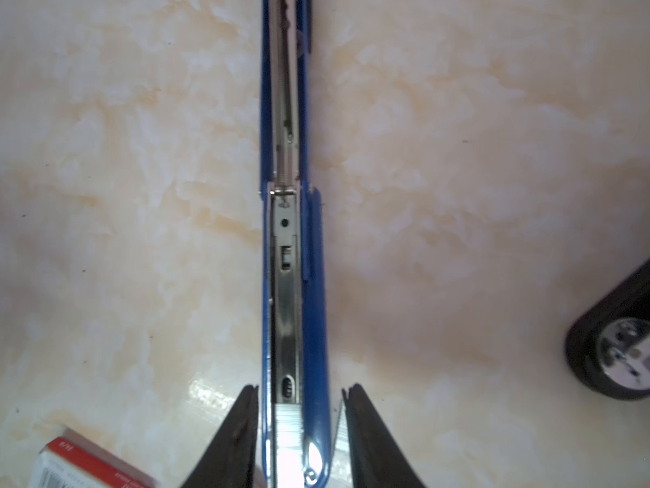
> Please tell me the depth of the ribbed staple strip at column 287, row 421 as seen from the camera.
about 0.117 m
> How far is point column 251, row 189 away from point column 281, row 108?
about 0.047 m
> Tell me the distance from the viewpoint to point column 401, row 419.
about 0.145 m
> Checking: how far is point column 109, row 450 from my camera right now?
about 0.151 m
